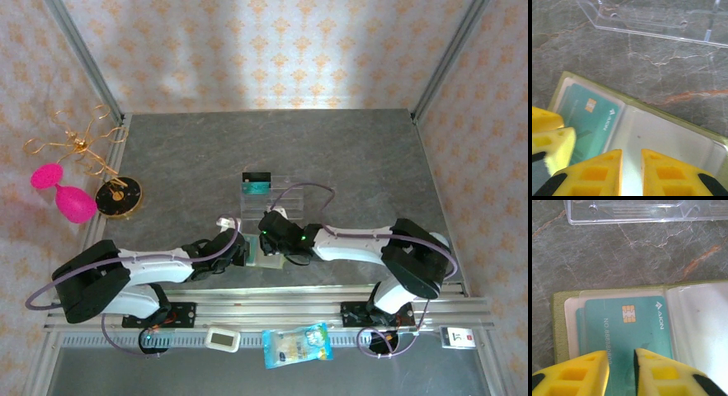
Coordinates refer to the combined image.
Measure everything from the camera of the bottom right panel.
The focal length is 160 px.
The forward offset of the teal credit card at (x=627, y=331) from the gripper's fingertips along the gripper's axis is 1.2 centimetres.
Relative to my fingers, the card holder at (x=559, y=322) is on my left.
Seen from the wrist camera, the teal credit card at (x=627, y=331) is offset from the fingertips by 0.5 centimetres to the right.
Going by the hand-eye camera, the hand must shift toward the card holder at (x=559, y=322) up.
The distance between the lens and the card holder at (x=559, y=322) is 9.7 centimetres.
